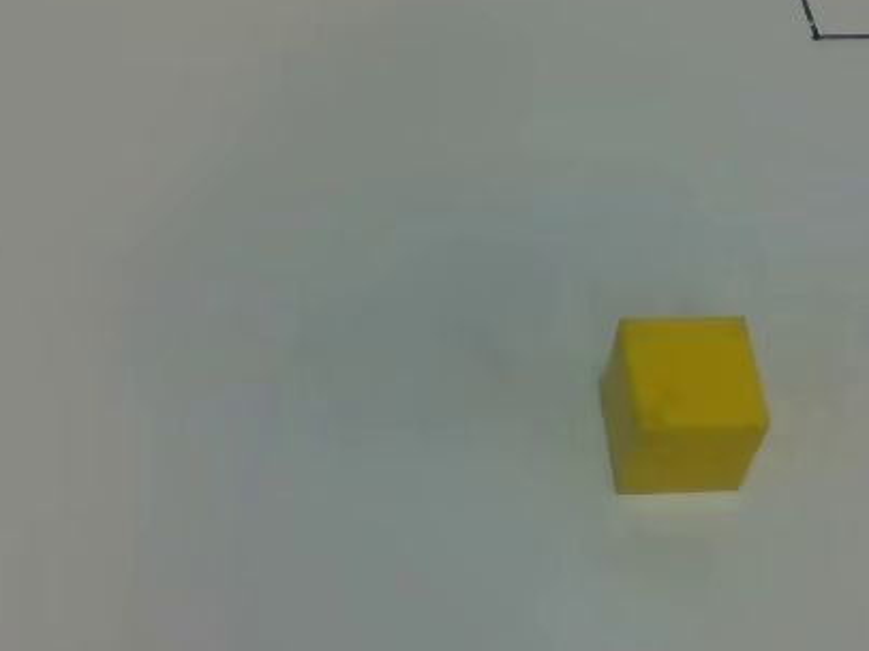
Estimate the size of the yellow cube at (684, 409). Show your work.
Real span ≈ 5.3 cm
Edge pixels: (682, 318), (687, 492)
Apparent span = √((687 − 682)² + (492 − 318)²) = 174 px
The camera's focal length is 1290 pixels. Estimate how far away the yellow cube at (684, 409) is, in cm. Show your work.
Depth = focal length × real span / apparent span = 1290 × 5.3 / 174 = 39.3 cm
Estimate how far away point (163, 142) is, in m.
0.46
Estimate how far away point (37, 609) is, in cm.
36.1
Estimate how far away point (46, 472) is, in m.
0.38
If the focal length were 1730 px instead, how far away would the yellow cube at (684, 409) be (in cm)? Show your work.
Depth = focal length × real span / apparent span = 1730 × 5.3 / 174 = 52.7 cm
